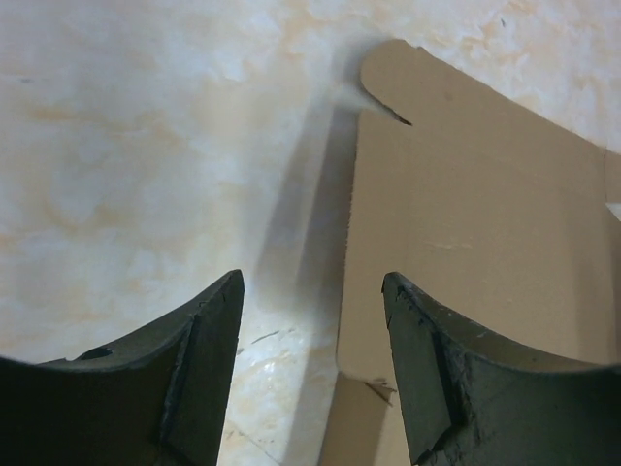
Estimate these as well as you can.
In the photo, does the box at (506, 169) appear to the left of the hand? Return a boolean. False
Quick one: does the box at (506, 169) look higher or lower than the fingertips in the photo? Higher.
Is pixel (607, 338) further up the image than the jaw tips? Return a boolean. False.
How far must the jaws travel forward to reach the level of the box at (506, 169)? 17 centimeters.
